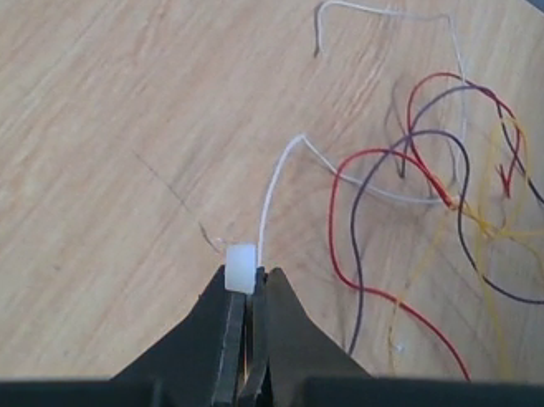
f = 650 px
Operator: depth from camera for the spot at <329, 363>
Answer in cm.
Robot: Approximately 8.7cm.
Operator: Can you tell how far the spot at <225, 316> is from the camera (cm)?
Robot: Roughly 10.7cm.
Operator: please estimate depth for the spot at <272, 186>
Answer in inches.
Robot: It's 12.8in away.
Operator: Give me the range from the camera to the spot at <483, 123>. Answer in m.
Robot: Estimated at 0.448m.
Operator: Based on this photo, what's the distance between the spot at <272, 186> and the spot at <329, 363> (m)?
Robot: approx 0.241m
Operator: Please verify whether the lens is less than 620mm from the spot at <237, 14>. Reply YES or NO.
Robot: YES
